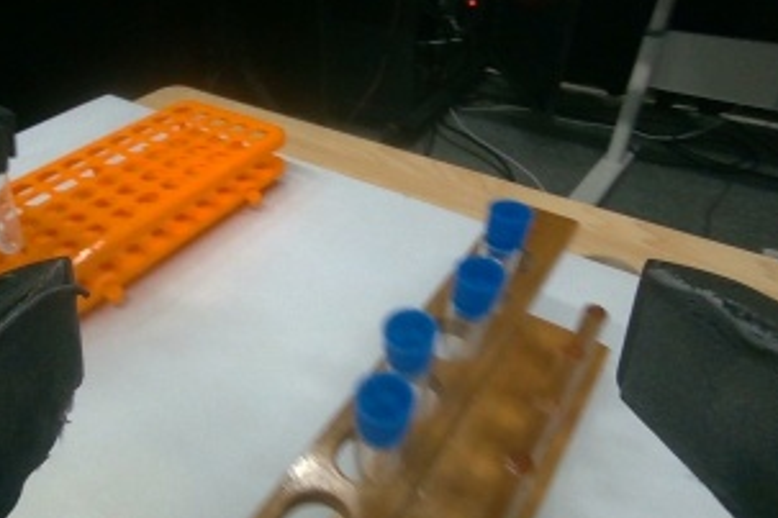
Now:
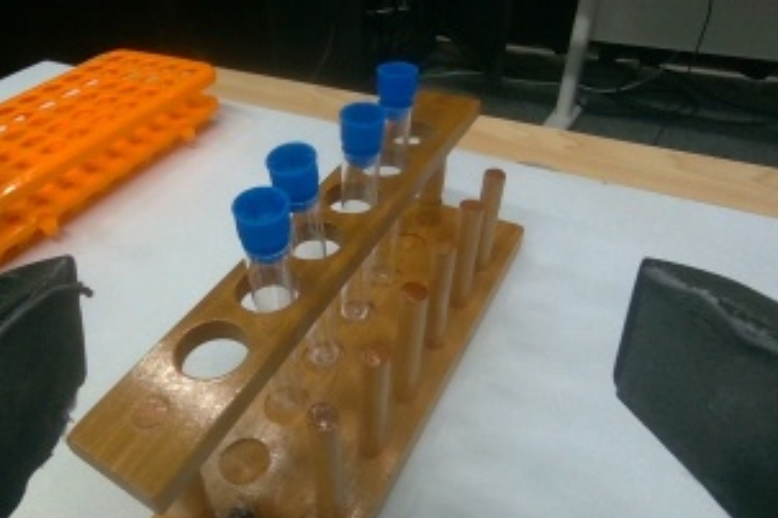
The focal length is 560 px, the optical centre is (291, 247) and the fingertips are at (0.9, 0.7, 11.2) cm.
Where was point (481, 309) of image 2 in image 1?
[565, 444]
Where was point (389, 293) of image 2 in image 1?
[483, 428]
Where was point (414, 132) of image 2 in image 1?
[519, 267]
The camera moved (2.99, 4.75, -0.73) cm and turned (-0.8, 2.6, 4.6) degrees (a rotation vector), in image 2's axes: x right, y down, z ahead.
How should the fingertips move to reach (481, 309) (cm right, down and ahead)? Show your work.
In image 1: (565, 444)
Lens distortion: small
With the camera's turn undone = (565, 444) rotated by (0.8, -2.6, -4.6) degrees = (547, 410)
Disparity in y = 410 - 309 = 101 px
Pixels from centre = 410 - 247 = 163 px
Depth = (focal length · move down - pixels from centre · move ahead) / disparity = (560 · 4.75 - 163 · (-0.73)) / 101 = (2660 - (-118.99)) / 101 = 2778.99 / 101 = 27.5 cm
Right of the camera = (x - centre x) · depth / focal length = (481 - 291) · 27.5 / 560 = 9.3 cm
Down from the camera = (y - centre y) · depth / focal length = (309 - 247) · 27.5 / 560 = 3.0 cm
From the fingertips = (right, down, depth) - fingertips = (9.3, 3.0, 27.5) - (0.9, 0.7, 11.2) = (8.4, 2.3, 16.3) cm
Would the fingertips close on that exact spot? no
